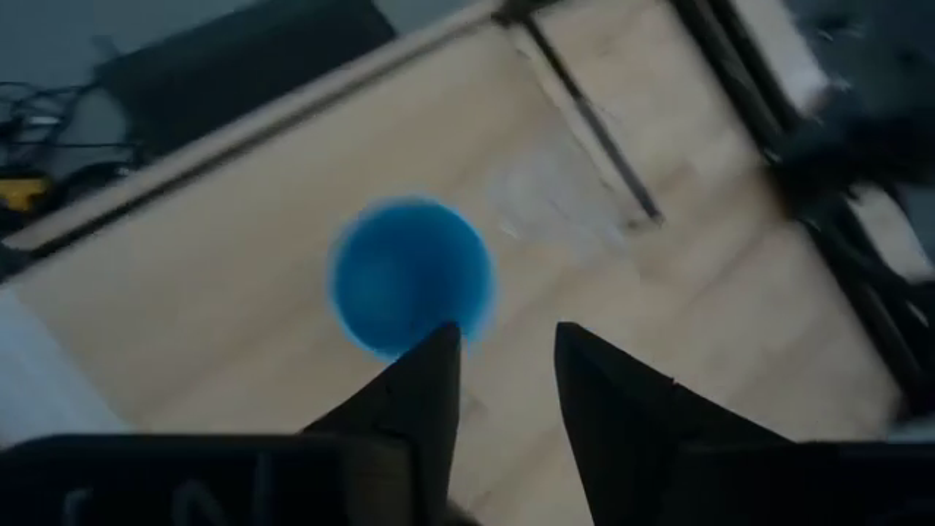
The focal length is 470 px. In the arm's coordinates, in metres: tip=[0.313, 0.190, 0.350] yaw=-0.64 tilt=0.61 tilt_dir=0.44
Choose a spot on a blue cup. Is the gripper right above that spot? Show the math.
Blue cup: pixel (411, 263)
Going straight down, the gripper lands at: (384, 354)
Error right in the image: about 0.000 m
Error up in the image: about 0.044 m
Image right, in the arm's axes = (cos(yaw), sin(yaw)) = (cos(-0.64), sin(-0.64)) = (0.802, -0.597)
Image up, in the arm's axes = (-sin(yaw), cos(yaw)) = (0.597, 0.802)
Move = error right * image right + error up * image up = 0.000 * (0.802, -0.597) + 0.044 * (0.597, 0.802) = (0.026, 0.035) m
Goal = tip + move = (0.313, 0.190) + (0.026, 0.035) = (0.339, 0.225) m
Length of the move = sqrt(0.026^2 + 0.035^2) = 0.044 m
Lined up (within 0.02 m)? 0.044 >= 0.02, so no
